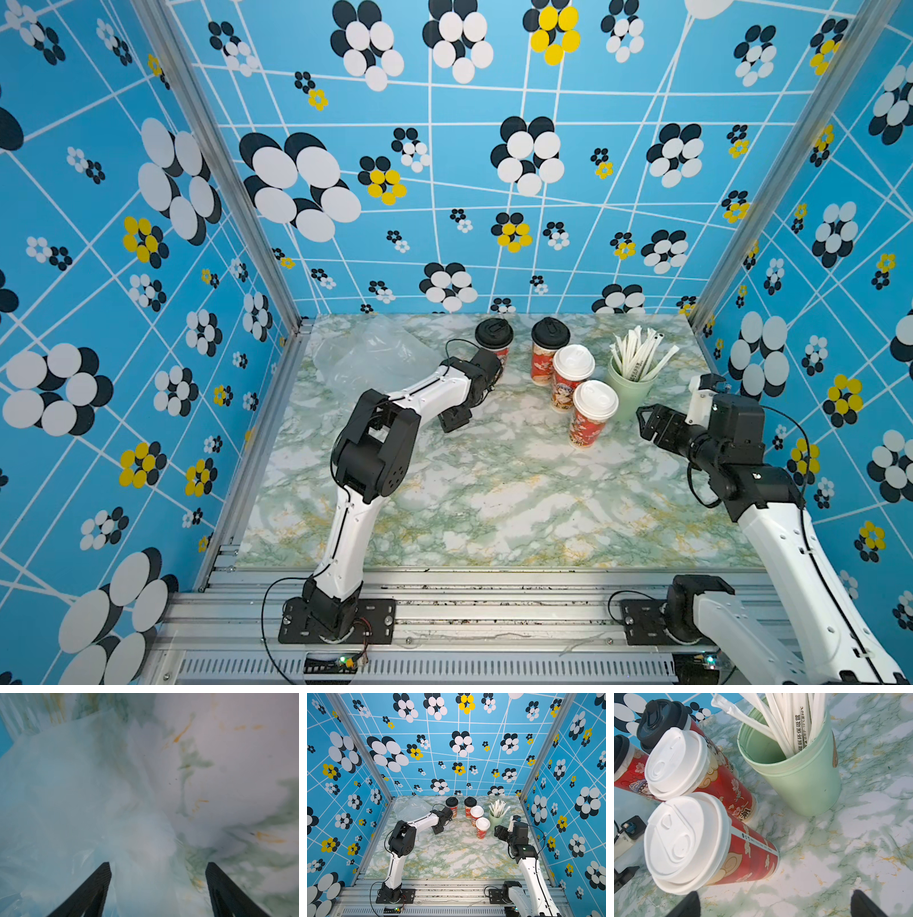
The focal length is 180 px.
nearest to the jaws — the cups @ (747, 858) or the straw cup @ (795, 779)?
the cups

